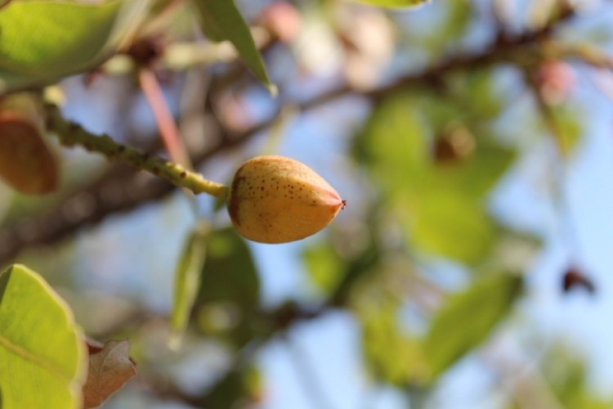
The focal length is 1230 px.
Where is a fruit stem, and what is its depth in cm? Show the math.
Pixel: (128, 155)
Edge pixels: (46, 120), (226, 194)
Span in the image = sqrt((226 - 46)^2 + (194 - 120)^2) = 195 px
Real span: about 3.6 cm
Depth = focal length * real span / span in the image = 1230 * 3.6 / 195 = 22.7 cm
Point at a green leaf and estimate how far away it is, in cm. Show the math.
Pixel: (188, 280)
Edge pixels: (174, 341), (199, 226)
Span in the image = sqrt((199 - 174)^2 + (341 - 226)^2) = 118 px
Real span: about 2.6 cm
Depth = focal length * real span / span in the image = 1230 * 2.6 / 118 = 27.1 cm
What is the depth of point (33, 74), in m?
0.219
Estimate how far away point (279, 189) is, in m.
0.220
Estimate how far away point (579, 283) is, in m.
0.341
